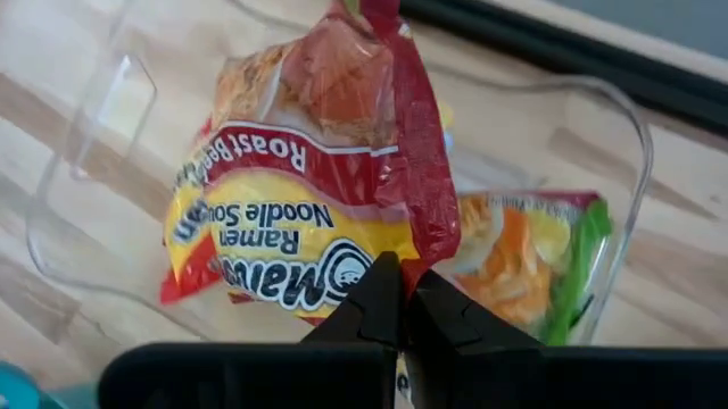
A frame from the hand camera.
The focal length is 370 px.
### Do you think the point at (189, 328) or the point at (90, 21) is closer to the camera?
the point at (189, 328)

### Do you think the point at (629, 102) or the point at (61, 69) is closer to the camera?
the point at (629, 102)

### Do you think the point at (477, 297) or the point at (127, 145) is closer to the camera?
the point at (477, 297)

